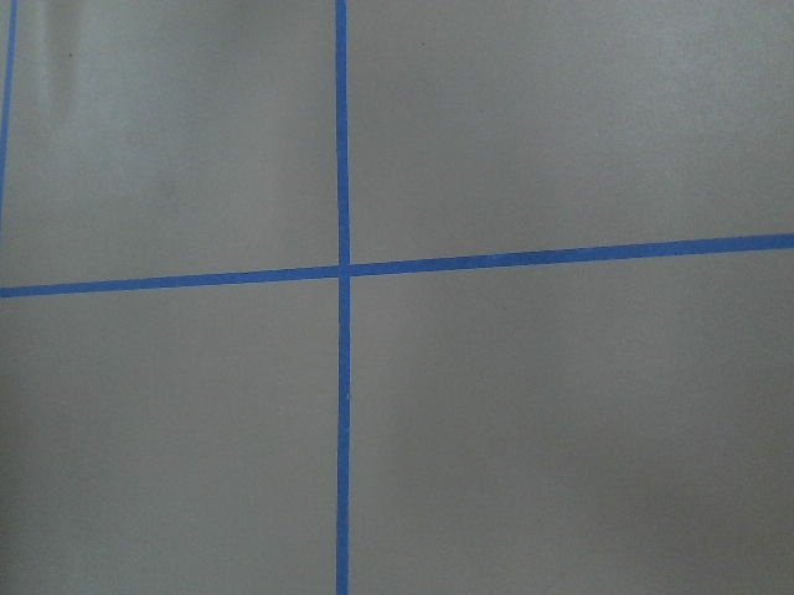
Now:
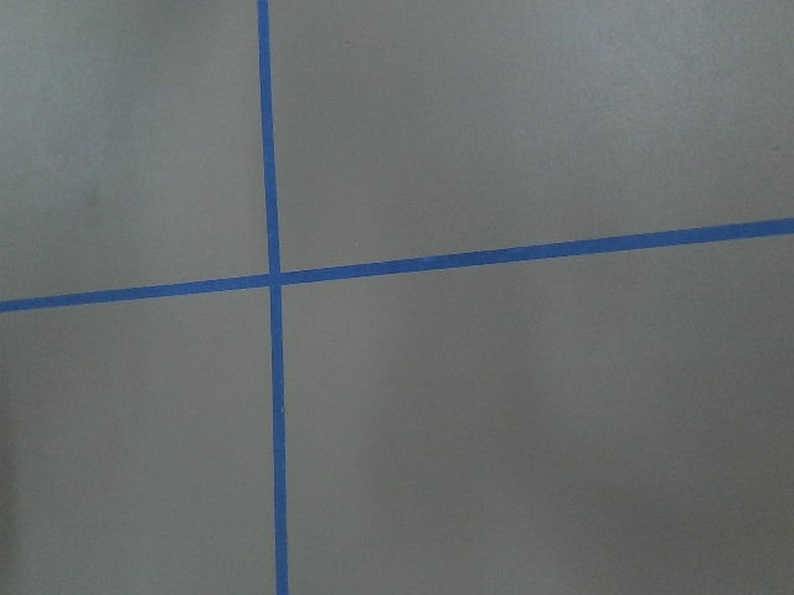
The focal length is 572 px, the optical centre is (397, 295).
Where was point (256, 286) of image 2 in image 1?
[325, 277]
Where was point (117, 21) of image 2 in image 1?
[198, 18]
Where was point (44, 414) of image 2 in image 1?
[117, 391]
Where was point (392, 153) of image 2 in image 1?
[464, 152]
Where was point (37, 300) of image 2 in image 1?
[115, 283]
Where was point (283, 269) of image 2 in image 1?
[353, 261]
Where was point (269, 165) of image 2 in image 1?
[342, 161]
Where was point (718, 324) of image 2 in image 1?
[789, 331]
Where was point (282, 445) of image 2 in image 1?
[346, 431]
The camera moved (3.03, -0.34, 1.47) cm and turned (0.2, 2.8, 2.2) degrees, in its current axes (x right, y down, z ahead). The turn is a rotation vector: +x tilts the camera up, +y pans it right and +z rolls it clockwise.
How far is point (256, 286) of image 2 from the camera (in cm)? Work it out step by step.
Same point in image 1: (325, 277)
Lens distortion: small
With the camera's turn undone = (325, 277) rotated by (-0.2, -2.8, -2.2) degrees = (296, 282)
Parallax in x = 296 - 256 = 40 px
Pixels from centre = 296 - 397 = -101 px
Depth = (focal length · move right - pixels from centre · move ahead) / parallax = (572 · 3.03 - (-101) · 1.47) / 40 = (1733.16 - (-148.47)) / 40 = 1881.63 / 40 = 47.0 cm
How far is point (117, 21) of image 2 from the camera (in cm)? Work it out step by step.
Same point in image 1: (198, 18)
Lens distortion: small
With the camera's turn undone = (198, 18) rotated by (-0.2, -2.8, -2.2) degrees = (156, 24)
Parallax in x = 156 - 117 = 39 px
Pixels from centre = 156 - 397 = -241 px
Depth = (focal length · move right - pixels from centre · move ahead) / parallax = (572 · 3.03 - (-241) · 1.47) / 39 = (1733.16 - (-354.27)) / 39 = 2087.43 / 39 = 53.5 cm
